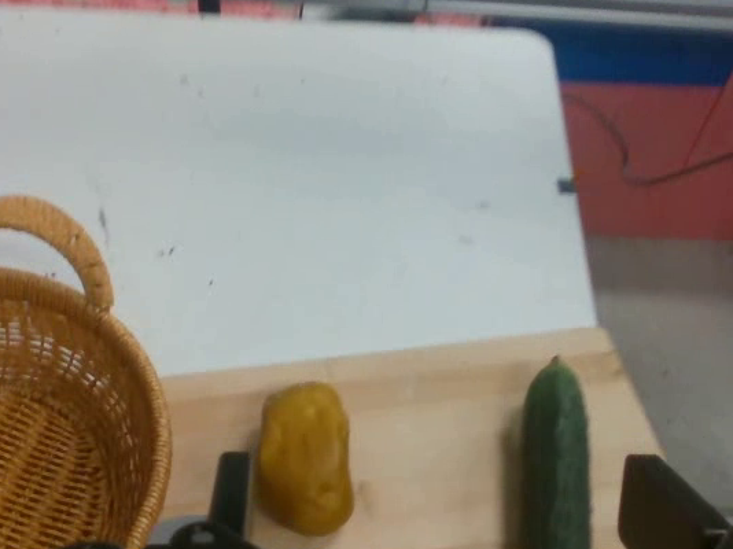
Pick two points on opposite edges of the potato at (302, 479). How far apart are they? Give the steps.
Real size ≈ 8.8 cm
Opposite edges: (297, 384), (306, 536)
Size in pixels = √((306 − 297)² + (536 − 384)²) = 152 px
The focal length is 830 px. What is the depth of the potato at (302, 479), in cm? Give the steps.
Depth = focal length × real size / size in pixels = 830 × 8.8 / 152 = 48.1 cm
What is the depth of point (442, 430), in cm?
52.6
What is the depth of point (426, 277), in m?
0.612
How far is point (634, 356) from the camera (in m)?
1.375
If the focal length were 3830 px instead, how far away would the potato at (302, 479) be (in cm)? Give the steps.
Depth = focal length × real size / size in pixels = 3830 × 8.8 / 152 = 221.7 cm
